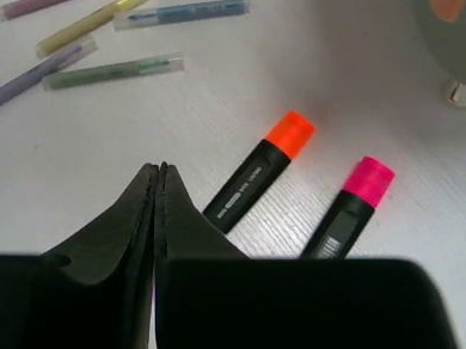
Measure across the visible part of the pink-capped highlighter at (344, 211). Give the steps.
Physical size ≈ 2.5 cm
Edges: (333, 204), (365, 225)
Size in the image = √((365 − 333)² + (225 − 204)²) = 38 px
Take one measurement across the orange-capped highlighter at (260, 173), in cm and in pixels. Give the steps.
Physical size ≈ 2.5 cm
Edges: (246, 160), (272, 183)
Size in the image = √((272 − 246)² + (183 − 160)²) = 35 px
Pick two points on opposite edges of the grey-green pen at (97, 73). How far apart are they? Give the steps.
Physical size ≈ 11.9 cm
Edges: (43, 81), (183, 61)
Size in the image = √((183 − 43)² + (81 − 61)²) = 141 px
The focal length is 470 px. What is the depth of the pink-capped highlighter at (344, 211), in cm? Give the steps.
Distance = focal length × physical size ÷ size in the image = 470 × 2.5 ÷ 38 = 30.9 cm
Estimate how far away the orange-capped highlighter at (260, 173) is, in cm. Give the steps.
Distance = focal length × physical size ÷ size in the image = 470 × 2.5 ÷ 35 = 33.6 cm
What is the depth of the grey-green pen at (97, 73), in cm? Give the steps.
Distance = focal length × physical size ÷ size in the image = 470 × 11.9 ÷ 141 = 39.7 cm
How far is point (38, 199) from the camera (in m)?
0.359
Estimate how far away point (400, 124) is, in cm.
36.4
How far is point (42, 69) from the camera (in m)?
0.393
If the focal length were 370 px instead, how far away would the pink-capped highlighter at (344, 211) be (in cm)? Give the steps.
Distance = focal length × physical size ÷ size in the image = 370 × 2.5 ÷ 38 = 24.3 cm
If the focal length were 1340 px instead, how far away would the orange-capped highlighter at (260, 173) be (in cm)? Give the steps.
Distance = focal length × physical size ÷ size in the image = 1340 × 2.5 ÷ 35 = 95.7 cm
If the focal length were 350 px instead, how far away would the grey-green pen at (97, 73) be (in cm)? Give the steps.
Distance = focal length × physical size ÷ size in the image = 350 × 11.9 ÷ 141 = 29.5 cm
